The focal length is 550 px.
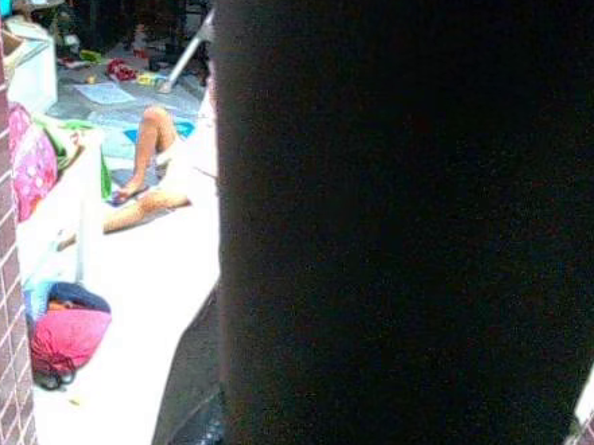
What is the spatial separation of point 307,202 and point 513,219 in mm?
24

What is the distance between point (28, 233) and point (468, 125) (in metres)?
0.816

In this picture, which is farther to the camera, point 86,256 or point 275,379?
point 86,256

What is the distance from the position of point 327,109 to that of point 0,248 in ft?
2.025

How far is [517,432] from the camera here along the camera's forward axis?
76 mm

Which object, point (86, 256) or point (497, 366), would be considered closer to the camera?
point (497, 366)

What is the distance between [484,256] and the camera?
2.56 inches

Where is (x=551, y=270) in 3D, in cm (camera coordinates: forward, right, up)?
(6.7, 3.0, -0.6)

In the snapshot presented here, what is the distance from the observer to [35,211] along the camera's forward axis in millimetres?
801

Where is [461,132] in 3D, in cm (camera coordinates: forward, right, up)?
(6.1, 1.8, 1.0)

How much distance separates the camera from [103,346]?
1.095 metres

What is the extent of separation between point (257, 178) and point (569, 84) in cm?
3.7

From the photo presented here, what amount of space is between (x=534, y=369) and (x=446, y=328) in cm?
1.4

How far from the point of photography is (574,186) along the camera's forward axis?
0.210 ft

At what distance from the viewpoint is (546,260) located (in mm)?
66

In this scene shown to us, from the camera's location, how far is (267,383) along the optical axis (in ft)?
0.248

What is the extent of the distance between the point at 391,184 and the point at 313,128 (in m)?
0.011

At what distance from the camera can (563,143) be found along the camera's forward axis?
6.2 cm

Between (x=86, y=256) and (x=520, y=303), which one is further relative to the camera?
(x=86, y=256)

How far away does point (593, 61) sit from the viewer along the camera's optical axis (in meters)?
0.060

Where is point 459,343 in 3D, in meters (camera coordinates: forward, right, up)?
(0.069, 0.020, -0.015)
